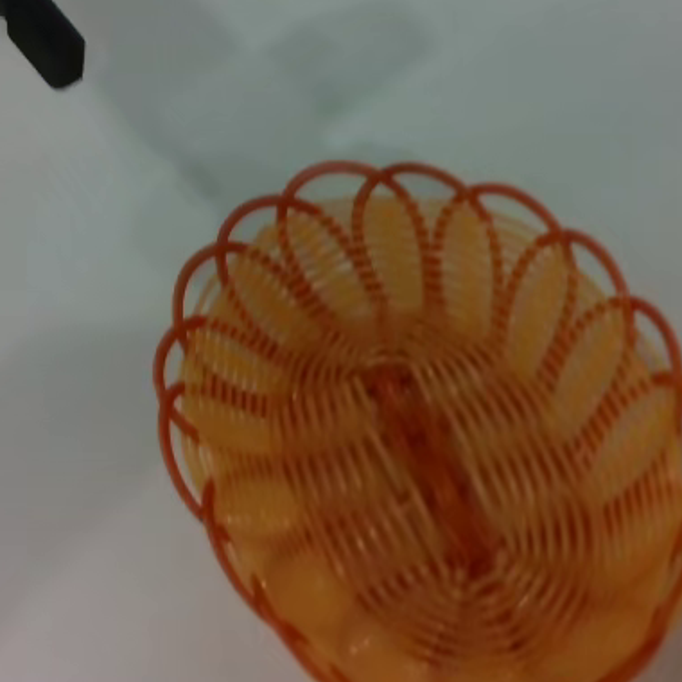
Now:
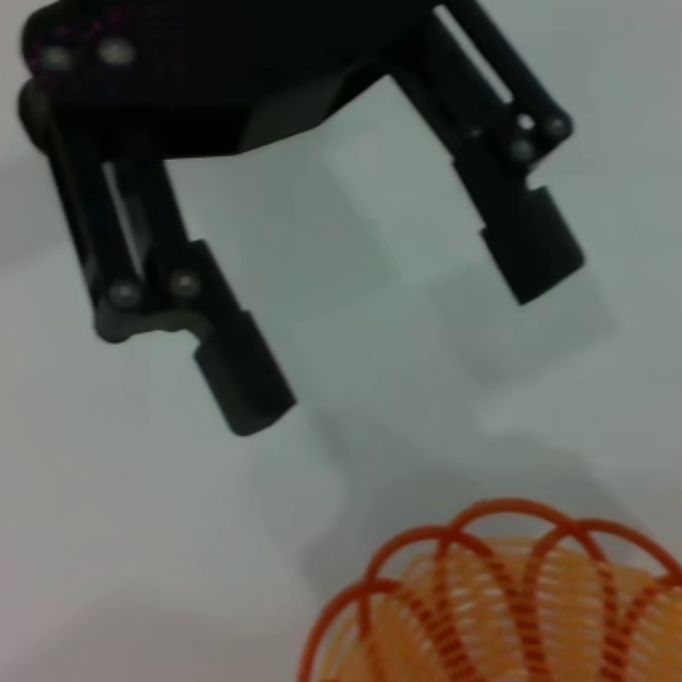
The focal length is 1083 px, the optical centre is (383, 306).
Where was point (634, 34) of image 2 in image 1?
out of view
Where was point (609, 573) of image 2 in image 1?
[414, 205]
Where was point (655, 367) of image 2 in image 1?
[475, 79]
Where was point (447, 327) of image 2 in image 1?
[295, 85]
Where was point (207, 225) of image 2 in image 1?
hidden
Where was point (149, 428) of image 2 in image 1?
[50, 211]
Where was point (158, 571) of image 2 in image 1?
[77, 310]
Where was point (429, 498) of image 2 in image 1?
hidden
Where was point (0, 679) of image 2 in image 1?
out of view
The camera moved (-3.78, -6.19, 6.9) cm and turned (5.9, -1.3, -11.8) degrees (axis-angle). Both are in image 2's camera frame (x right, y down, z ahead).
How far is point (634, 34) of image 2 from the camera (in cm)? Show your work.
In image 1: out of view, so can't triangulate
Estimated depth ~ 59.2 cm
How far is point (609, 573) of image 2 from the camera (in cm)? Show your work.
In image 1: (414, 205)
Lens distortion: small
Without the rotation = (414, 205) rotated by (-5.9, 1.3, 11.8) degrees = (447, 327)
Parallax in y = 327 - 573 = -246 px
Pixels from centre = 327 - 306 = 21 px
Depth = (focal length * move down - pixels from centre * move ahead) / parallax = (1083 * (-6.19) - 21 * 6.9) / (-246) = (-6703.77 - 144.9) / (-246) = -6848.67 / (-246) = 27.8 cm
